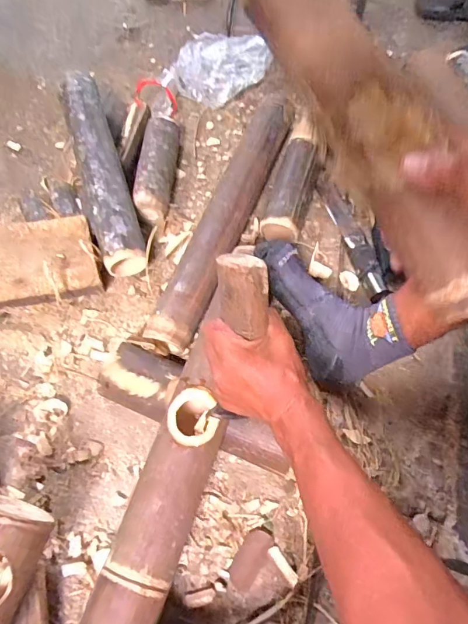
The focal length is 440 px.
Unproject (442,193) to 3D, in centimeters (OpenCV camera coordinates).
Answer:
(14.1, -8.0, 29.6)

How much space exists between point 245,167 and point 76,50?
1.602ft

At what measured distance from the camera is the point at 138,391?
56.1cm

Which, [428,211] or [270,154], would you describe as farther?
[270,154]

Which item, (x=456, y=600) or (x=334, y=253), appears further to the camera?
(x=334, y=253)

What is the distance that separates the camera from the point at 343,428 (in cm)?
60.1

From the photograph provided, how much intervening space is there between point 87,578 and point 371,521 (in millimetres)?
373

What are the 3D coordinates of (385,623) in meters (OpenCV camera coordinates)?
(0.088, 0.180, 0.253)

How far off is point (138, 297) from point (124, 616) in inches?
15.61

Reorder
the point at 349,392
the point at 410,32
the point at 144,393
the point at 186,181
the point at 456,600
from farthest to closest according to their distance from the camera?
the point at 410,32 > the point at 186,181 > the point at 349,392 > the point at 144,393 > the point at 456,600

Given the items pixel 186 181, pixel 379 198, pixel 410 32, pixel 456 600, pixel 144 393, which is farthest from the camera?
pixel 410 32

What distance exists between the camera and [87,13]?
3.061 feet

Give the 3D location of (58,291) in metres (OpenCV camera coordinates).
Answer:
(-0.244, -0.029, 0.609)

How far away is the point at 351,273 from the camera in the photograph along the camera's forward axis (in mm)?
675

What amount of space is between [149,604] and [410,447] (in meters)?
0.371

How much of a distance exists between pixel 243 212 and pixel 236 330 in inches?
12.07

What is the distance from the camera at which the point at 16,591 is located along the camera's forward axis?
0.413 meters

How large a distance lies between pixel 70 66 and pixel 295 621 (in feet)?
3.313

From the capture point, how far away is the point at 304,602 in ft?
1.729

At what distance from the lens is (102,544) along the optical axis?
52.4cm

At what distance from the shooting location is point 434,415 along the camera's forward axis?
606 millimetres

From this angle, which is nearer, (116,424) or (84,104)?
(116,424)

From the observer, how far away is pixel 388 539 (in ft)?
0.983
